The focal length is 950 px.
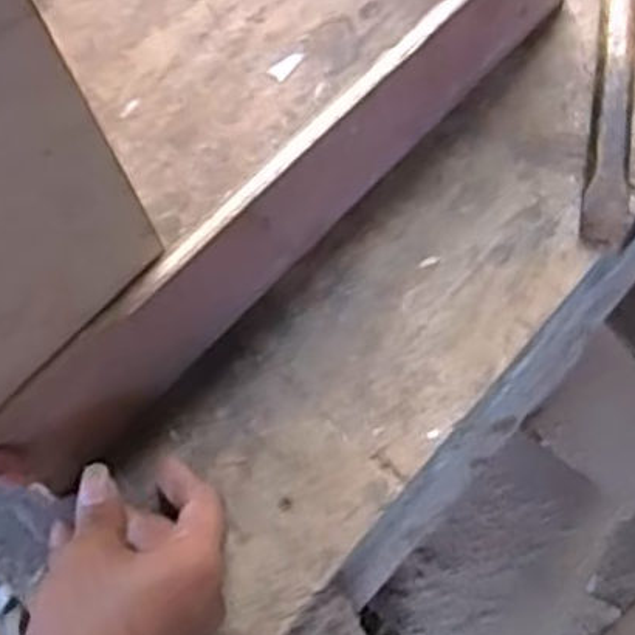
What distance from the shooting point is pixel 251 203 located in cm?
49.9

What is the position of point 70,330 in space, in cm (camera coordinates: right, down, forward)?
(-11.7, 0.6, 46.9)

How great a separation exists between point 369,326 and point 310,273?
50 mm

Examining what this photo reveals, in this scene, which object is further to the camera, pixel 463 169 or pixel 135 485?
pixel 463 169

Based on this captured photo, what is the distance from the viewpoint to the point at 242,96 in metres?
0.635

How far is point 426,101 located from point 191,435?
0.240 m

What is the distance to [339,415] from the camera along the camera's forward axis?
21.20 inches

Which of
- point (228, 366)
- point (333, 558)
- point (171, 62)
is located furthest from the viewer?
point (171, 62)

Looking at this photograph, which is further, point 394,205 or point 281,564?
point 394,205

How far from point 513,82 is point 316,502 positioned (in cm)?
30.0

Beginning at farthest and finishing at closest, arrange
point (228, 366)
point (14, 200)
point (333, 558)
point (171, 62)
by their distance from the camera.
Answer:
1. point (171, 62)
2. point (228, 366)
3. point (333, 558)
4. point (14, 200)

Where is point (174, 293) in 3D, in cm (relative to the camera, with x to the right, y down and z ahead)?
(-7.3, -1.3, 50.0)

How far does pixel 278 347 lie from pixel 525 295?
0.148 meters

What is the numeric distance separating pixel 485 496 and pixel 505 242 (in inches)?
11.68

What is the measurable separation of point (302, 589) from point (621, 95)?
1.160 ft

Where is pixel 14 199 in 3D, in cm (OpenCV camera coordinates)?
(-11.8, -4.7, 38.6)

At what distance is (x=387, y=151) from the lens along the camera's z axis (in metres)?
0.577

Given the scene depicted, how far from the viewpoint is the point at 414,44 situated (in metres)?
0.524

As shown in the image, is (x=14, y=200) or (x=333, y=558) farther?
(x=333, y=558)

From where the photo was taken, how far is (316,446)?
0.533 metres

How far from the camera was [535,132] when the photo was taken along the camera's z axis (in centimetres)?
59.7

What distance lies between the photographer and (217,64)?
2.124ft

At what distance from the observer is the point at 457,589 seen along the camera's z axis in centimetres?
77.0
